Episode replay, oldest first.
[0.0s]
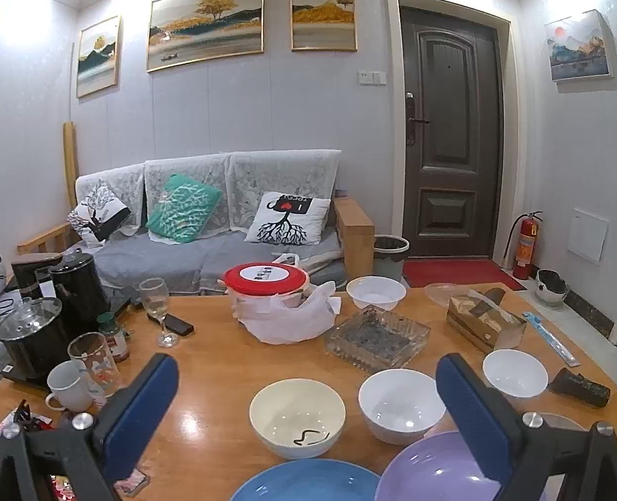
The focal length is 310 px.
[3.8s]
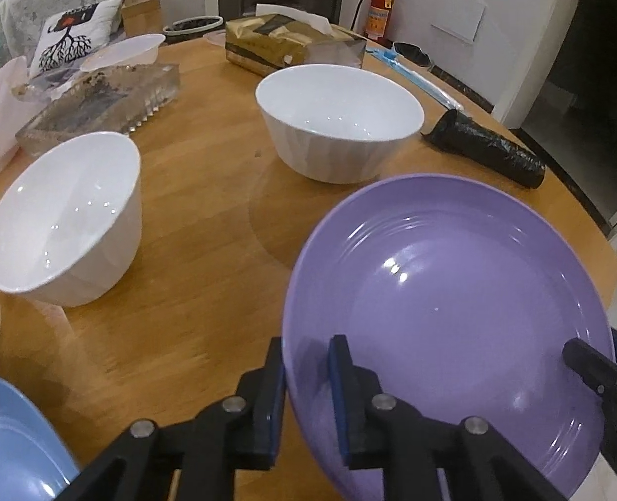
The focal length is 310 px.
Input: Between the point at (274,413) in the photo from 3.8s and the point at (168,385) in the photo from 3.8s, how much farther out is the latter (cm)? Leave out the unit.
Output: 6.3
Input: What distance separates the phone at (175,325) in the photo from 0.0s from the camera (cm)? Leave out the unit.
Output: 61.5
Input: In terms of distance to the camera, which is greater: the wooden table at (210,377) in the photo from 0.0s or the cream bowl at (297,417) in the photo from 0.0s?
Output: wooden table
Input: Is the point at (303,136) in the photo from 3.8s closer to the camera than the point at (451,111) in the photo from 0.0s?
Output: Yes.
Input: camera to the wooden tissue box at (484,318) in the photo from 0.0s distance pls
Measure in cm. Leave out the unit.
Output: 51.3
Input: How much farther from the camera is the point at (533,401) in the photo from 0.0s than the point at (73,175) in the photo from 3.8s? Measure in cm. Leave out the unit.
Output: 19.6
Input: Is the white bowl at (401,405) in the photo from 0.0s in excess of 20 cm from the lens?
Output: Yes.
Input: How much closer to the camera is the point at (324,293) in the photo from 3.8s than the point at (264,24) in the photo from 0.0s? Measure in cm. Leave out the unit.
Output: 138.2
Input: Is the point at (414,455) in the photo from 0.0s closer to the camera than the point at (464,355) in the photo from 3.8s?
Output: No.
